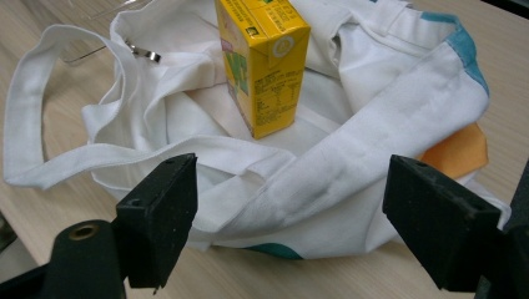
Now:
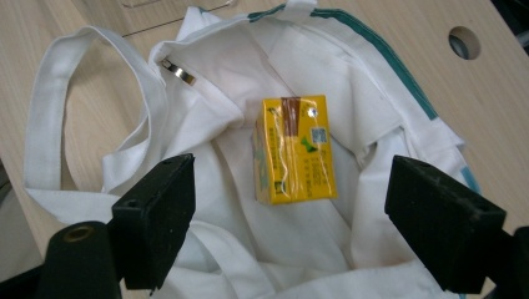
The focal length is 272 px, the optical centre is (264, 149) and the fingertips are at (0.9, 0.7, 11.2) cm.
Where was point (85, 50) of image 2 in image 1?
[53, 64]
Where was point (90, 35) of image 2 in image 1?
[56, 47]
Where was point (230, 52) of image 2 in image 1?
[186, 34]
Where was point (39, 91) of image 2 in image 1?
[13, 107]
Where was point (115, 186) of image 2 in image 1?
[99, 128]
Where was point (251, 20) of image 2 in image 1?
out of view
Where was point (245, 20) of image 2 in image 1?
out of view
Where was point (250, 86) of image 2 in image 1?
[210, 44]
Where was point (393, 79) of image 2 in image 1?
out of view
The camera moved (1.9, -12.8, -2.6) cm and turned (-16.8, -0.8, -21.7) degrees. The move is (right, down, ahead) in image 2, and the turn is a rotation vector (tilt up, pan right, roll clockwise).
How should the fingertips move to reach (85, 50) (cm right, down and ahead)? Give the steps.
Match in image 1: (53, 64)
Lens distortion: small
Without the rotation = (53, 64) rotated by (16.8, 0.8, 21.7) degrees = (89, -124)
Parallax in y = -124 − 50 = -174 px
Pixels from centre = -124 − 149 = -273 px
Depth = (focal length × move down − pixels from centre × move ahead) ÷ parallax = (272 × (-12.8) − (-273) × (-2.6)) ÷ (-174) = (-3481.6 − 709.8) ÷ (-174) = -4191.4 ÷ (-174) = 24.1 cm
Right of the camera ≈ -16.0 cm
Down from the camera ≈ -8.9 cm
Offset = (right, down, depth) − fingertips = (-16.0, -8.9, 24.1) − (0.9, 0.7, 11.2) = (-16.9, -9.6, 12.9) cm
Between the fingers? no
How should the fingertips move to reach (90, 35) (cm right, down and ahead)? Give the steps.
Match in image 1: (56, 47)
Lens distortion: small
Without the rotation = (56, 47) rotated by (16.8, 0.8, 21.7) degrees = (96, -147)
Parallax in y = -147 − 35 = -182 px
Pixels from centre = -147 − 149 = -296 px
Depth = (focal length × move down − pixels from centre × move ahead) ÷ parallax = (272 × (-12.8) − (-296) × (-2.6)) ÷ (-182) = (-3481.6 − 769.6) ÷ (-182) = -4251.2 ÷ (-182) = 23.4 cm
Right of the camera ≈ -15.1 cm
Down from the camera ≈ -9.9 cm
Offset = (right, down, depth) − fingertips = (-15.1, -9.9, 23.4) − (0.9, 0.7, 11.2) = (-16.0, -10.6, 12.2) cm
Between the fingers? no
